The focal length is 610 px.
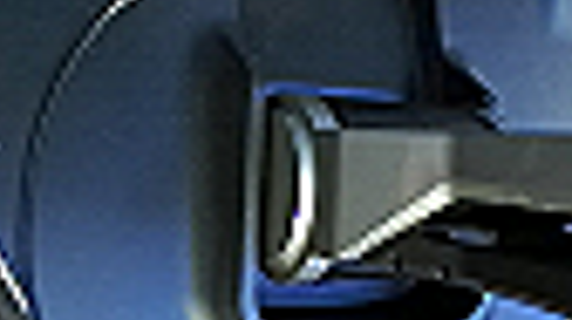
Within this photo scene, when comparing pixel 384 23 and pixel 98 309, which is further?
pixel 384 23

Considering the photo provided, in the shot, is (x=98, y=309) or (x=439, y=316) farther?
(x=439, y=316)

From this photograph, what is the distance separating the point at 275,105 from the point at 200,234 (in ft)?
0.344

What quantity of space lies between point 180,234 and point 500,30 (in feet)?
1.138

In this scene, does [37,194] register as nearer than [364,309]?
Yes

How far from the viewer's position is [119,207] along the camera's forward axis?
0.402 meters

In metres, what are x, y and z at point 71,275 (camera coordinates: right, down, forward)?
(-0.138, 0.074, 0.386)

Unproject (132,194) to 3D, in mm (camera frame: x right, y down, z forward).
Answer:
(-103, 23, 406)

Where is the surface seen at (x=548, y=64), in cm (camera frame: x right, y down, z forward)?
(24.3, -9.0, 58.4)

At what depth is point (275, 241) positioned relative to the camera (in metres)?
0.423

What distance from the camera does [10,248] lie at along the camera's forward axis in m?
0.371

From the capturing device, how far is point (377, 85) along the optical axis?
52.8 centimetres

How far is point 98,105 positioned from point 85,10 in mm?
67

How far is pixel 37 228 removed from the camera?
0.380 metres

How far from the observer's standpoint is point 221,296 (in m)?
0.421

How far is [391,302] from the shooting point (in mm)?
501

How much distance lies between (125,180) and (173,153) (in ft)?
0.124

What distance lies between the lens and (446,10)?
0.537m

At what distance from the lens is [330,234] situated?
0.392 metres

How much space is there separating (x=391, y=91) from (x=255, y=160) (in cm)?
16.2

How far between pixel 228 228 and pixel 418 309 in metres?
0.175
